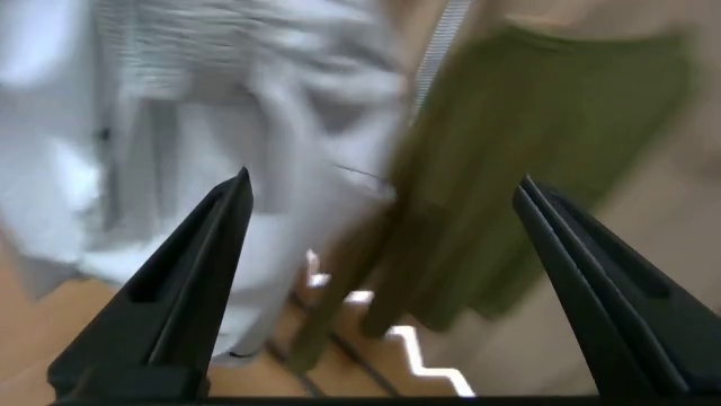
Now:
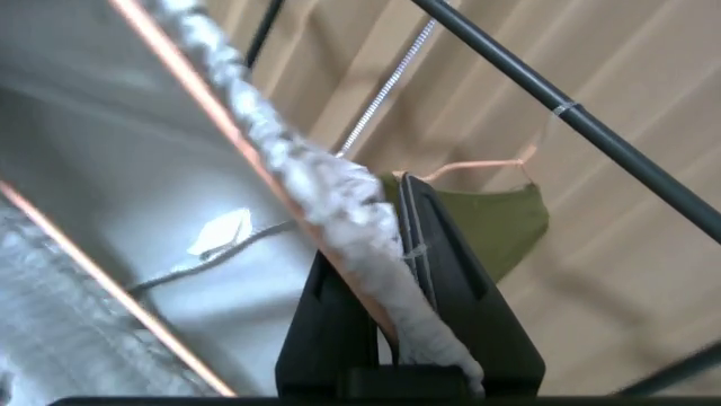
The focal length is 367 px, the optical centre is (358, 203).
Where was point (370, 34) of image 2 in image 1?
out of view
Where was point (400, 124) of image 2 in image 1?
[498, 19]
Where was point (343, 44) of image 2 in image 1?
out of view
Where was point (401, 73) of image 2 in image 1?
out of view
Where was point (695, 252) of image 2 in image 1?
out of view
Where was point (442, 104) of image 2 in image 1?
out of view
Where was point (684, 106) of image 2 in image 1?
out of view
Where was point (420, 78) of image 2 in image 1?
out of view
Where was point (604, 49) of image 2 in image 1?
out of view
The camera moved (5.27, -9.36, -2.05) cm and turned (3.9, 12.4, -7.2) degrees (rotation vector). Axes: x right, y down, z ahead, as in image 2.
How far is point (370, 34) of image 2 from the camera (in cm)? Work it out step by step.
Same point in image 1: out of view, so can't triangulate
Estimated depth: about 65.2 cm
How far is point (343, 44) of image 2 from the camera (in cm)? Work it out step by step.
Same point in image 1: out of view, so can't triangulate
Estimated depth: about 67.6 cm
